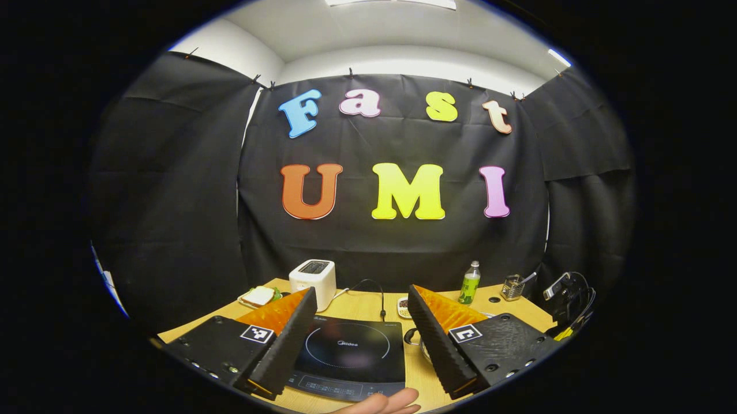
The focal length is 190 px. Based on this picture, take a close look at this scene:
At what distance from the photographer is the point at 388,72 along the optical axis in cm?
89.0

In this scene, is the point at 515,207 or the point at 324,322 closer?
the point at 324,322

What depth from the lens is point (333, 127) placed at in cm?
82.8

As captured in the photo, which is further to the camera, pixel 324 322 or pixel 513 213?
pixel 513 213

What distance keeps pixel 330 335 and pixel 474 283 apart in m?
0.486

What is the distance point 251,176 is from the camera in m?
0.817

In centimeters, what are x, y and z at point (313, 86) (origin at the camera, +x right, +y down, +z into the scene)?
(-33.2, -83.4, 85.4)

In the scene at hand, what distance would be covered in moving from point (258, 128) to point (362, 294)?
1111mm

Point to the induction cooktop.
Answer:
(351, 356)

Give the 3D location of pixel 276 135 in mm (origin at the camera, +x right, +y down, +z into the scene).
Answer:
(-490, -434, 829)

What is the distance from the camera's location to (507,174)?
75.6cm

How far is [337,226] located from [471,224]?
633mm

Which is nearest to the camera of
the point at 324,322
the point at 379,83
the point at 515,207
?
the point at 324,322

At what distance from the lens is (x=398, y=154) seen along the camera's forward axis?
82.1cm

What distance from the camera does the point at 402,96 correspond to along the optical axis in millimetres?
833

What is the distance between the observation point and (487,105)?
795 mm

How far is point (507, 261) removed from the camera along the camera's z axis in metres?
0.702

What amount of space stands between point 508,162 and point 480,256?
1.904ft
